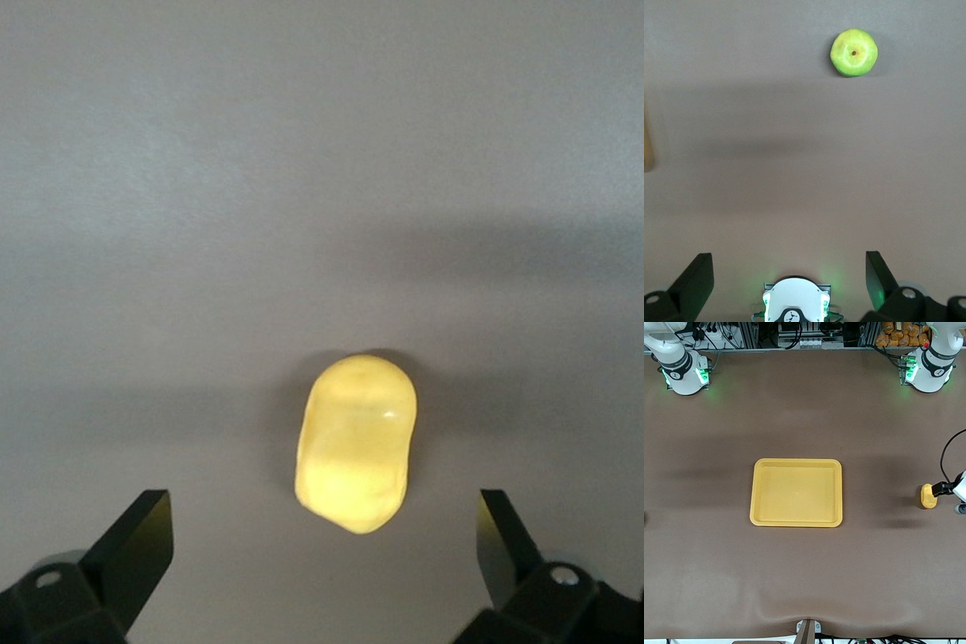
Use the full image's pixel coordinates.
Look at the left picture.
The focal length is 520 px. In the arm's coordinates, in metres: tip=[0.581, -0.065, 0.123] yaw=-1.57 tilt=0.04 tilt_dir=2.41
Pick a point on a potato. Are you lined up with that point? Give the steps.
Potato: pixel (355, 441)
Spot straight below the gripper: (341, 440)
Error right in the picture ≈ 0.006 m
Error up in the picture ≈ -0.001 m
Picture right, in the arm's axes = (cos(yaw), sin(yaw)) = (cos(-1.57), sin(-1.57)) = (0.001, -1.000)
Picture up, in the arm's axes = (-sin(yaw), cos(yaw)) = (1.000, 0.001)
Move = error right · picture right + error up · picture up = 0.006 · (0.001, -1.000) + (-0.001) · (1.000, 0.001) = (-0.001, -0.006) m
New position = tip + move = (0.581, -0.065) + (-0.001, -0.006) = (0.580, -0.071) m
Length of the move = √((-0.001)² + (-0.006)²) = 0.006 m
Lined up (within 0.02 m)? 0.006 < 0.02, so yes
